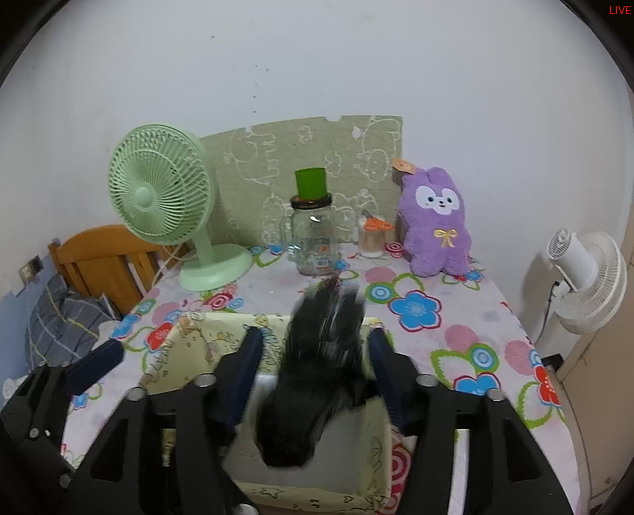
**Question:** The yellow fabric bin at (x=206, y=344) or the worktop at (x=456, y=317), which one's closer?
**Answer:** the yellow fabric bin

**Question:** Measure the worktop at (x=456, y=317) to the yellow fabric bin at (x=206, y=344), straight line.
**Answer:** approximately 34.0 cm

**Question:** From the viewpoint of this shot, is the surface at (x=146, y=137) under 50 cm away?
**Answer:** yes

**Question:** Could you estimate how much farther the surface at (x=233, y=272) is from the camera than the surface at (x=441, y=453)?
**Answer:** approximately 43.0 cm

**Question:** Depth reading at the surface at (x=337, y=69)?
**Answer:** approximately 36.1 cm

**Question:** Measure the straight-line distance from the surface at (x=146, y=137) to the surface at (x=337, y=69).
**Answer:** approximately 37.5 cm

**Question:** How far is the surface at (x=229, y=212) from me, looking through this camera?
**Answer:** approximately 55.7 cm

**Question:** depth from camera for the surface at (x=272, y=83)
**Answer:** approximately 38.8 cm

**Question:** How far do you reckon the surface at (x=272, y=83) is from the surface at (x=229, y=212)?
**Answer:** approximately 32.0 cm

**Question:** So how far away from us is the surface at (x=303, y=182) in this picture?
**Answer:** approximately 37.6 cm

